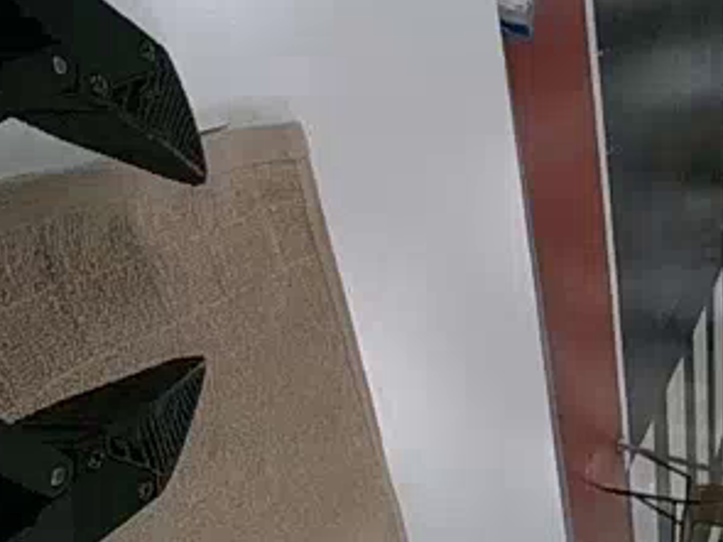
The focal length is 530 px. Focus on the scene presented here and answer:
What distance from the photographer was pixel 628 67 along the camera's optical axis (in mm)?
3047

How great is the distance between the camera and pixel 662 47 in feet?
11.71

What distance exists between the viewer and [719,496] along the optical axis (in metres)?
3.00

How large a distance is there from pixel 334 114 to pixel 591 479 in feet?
10.85

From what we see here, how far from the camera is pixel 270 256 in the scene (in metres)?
0.26

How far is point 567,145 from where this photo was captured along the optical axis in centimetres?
246.9

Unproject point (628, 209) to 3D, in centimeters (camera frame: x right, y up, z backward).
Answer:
(167.7, 38.5, -321.5)

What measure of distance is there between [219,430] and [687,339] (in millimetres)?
5449

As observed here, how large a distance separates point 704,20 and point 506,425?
5.53 meters

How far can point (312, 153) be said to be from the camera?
0.28m

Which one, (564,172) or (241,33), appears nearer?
(241,33)

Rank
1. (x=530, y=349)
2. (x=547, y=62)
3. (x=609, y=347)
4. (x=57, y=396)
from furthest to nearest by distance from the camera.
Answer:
(x=609, y=347) > (x=547, y=62) > (x=530, y=349) > (x=57, y=396)

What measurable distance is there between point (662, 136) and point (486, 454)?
400.8 cm

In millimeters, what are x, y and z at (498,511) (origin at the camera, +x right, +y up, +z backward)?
(121, -211, -457)

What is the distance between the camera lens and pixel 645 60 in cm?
327.6

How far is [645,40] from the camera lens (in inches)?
129.19

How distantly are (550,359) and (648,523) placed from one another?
2.62m

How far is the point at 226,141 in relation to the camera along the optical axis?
0.24 meters

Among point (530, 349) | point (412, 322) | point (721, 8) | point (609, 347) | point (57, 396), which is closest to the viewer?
point (57, 396)

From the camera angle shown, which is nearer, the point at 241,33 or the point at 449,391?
the point at 241,33

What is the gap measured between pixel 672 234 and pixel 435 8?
14.678ft

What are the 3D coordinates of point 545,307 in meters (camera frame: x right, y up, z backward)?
(0.848, -0.169, -2.394)
